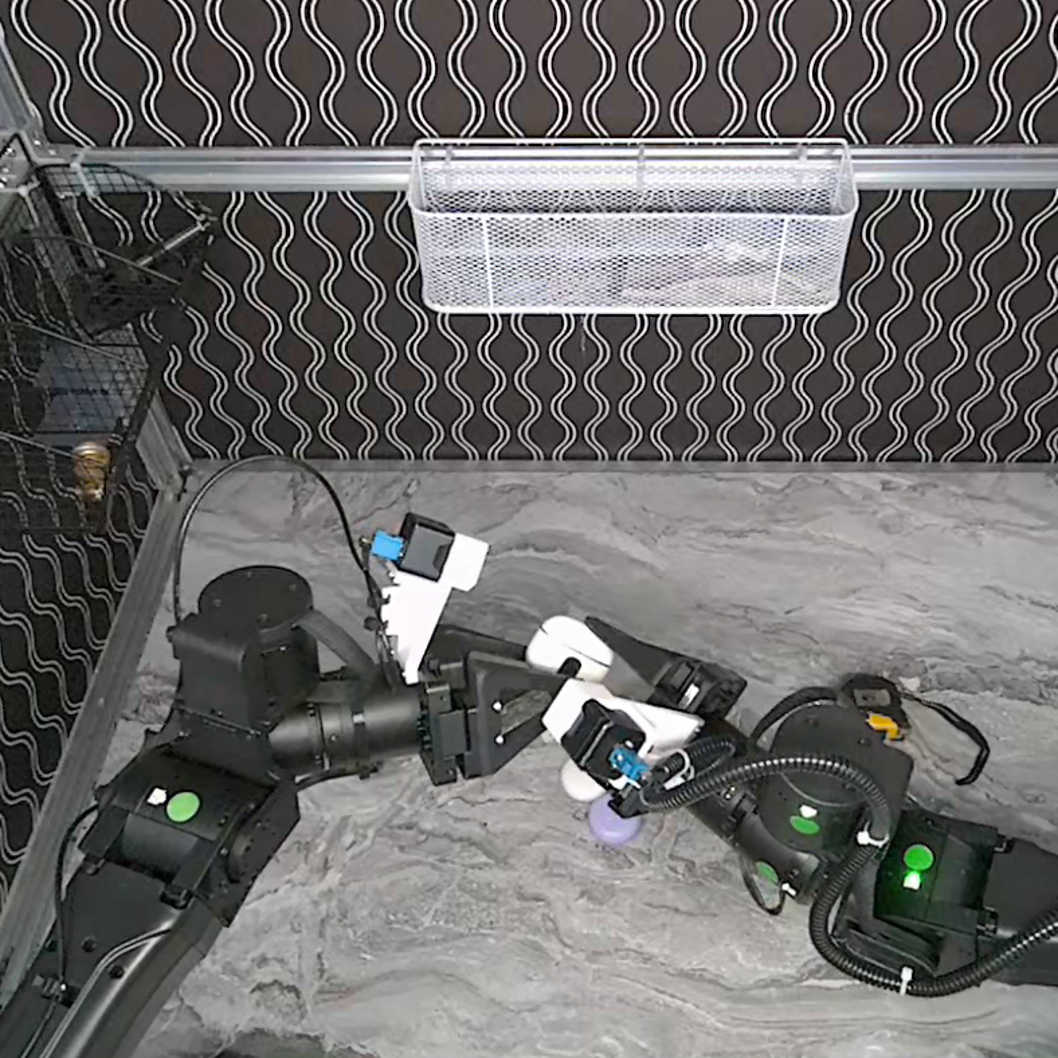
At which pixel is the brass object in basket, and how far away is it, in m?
(87, 459), 0.825 m
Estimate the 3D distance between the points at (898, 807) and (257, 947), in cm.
62.4
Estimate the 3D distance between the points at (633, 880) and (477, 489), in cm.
51.8
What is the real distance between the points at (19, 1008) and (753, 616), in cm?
79.2
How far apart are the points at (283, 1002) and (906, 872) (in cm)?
56.5
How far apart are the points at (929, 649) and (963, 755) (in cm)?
12.7
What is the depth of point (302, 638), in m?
0.520
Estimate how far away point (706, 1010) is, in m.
0.837
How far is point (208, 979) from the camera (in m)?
0.853
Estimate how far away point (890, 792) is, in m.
0.486
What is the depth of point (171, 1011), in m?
0.833
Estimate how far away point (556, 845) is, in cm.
93.1
